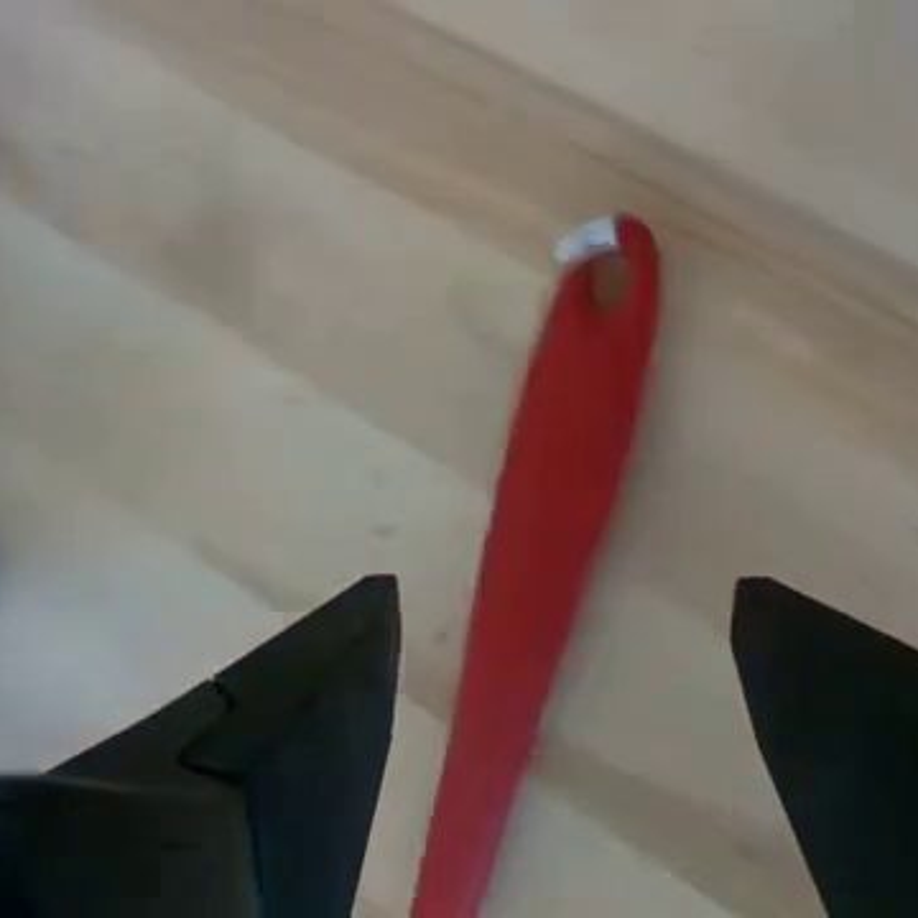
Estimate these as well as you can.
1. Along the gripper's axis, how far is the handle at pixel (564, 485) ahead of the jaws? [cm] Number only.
5.2
